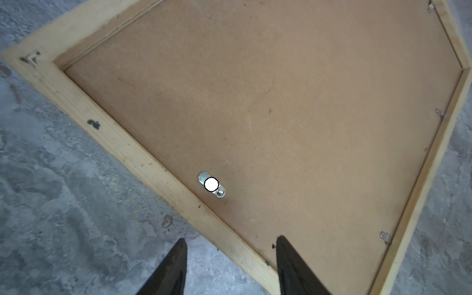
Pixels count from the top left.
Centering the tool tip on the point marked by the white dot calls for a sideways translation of 1.4 cm to the left.
